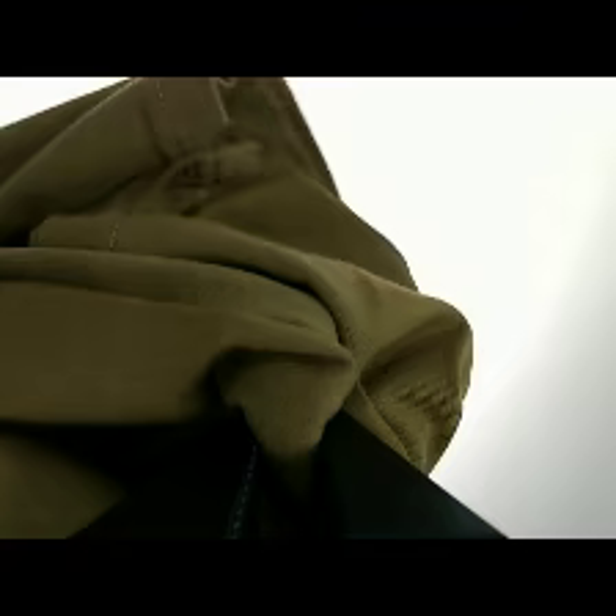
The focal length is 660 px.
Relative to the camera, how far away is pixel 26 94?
224 millimetres
